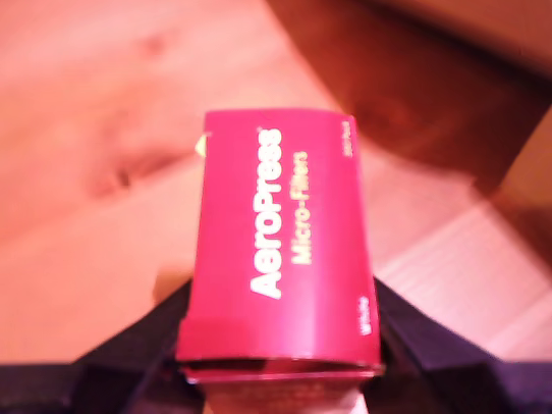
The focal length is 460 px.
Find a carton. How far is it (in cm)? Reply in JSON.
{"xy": [280, 326], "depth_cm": 7.5}
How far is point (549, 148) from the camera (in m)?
0.193
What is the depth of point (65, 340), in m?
0.187
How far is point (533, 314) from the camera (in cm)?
19.9
